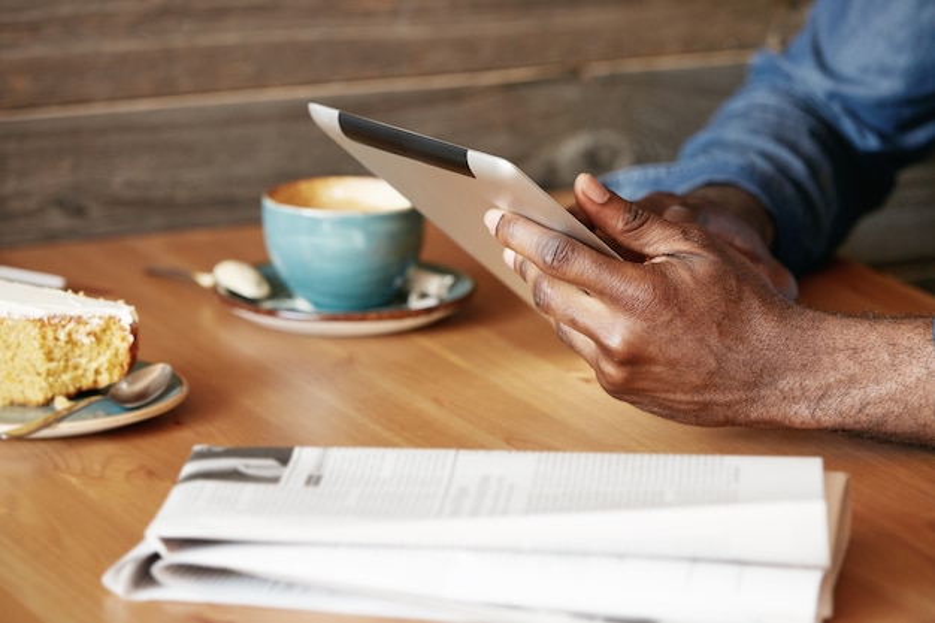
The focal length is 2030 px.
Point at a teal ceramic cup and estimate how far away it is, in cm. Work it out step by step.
Location: (341, 239)
Edges: (263, 220), (417, 260)
Apparent size = √((417 - 263)² + (260 - 220)²) = 159 px
Actual size ≈ 10.1 cm
Distance = focal length · actual size / apparent size = 2030 · 10.1 / 159 = 128.9 cm
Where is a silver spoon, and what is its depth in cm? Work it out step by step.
Location: (223, 278)
Edges: (148, 268), (271, 287)
Apparent size = √((271 - 148)² + (287 - 268)²) = 124 px
Actual size ≈ 8.1 cm
Distance = focal length · actual size / apparent size = 2030 · 8.1 / 124 = 132.6 cm
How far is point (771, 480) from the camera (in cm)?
94.1
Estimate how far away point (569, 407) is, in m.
1.17
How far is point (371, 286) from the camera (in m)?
1.30
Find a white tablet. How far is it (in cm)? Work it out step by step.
Location: (453, 187)
Edges: (309, 109), (614, 256)
Apparent size = √((614 - 309)² + (256 - 109)²) = 339 px
Actual size ≈ 19.0 cm
Distance = focal length · actual size / apparent size = 2030 · 19.0 / 339 = 113.8 cm
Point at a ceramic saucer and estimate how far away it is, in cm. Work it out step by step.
Location: (353, 320)
Edges: (233, 311), (472, 293)
Apparent size = √((472 - 233)² + (311 - 293)²) = 240 px
Actual size ≈ 15.0 cm
Distance = focal length · actual size / apparent size = 2030 · 15.0 / 240 = 126.9 cm
